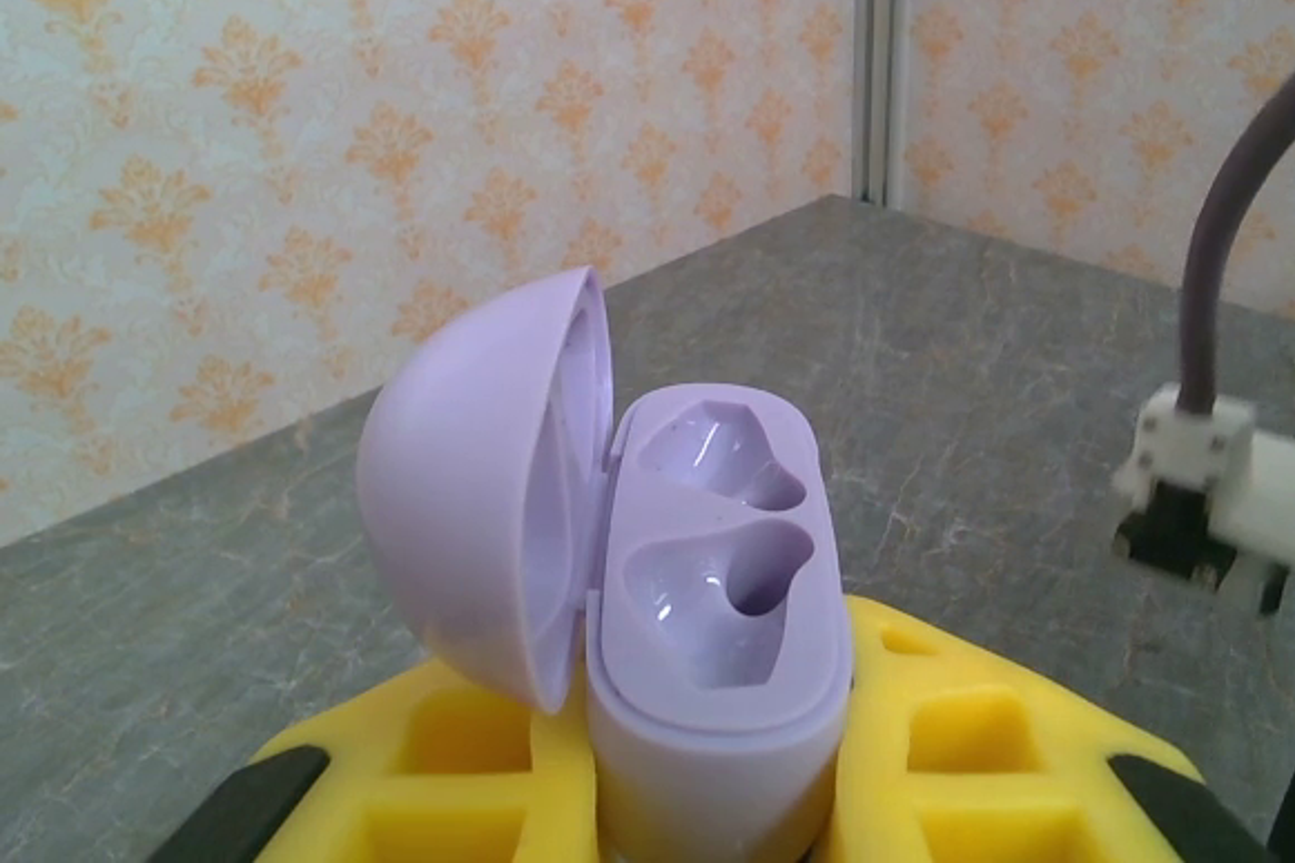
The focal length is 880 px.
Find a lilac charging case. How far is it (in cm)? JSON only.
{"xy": [473, 540], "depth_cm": 5.7}
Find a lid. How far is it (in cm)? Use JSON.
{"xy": [482, 449], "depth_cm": 6.1}
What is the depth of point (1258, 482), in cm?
19.8
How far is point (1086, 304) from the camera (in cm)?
65.5
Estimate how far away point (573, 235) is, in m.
0.691
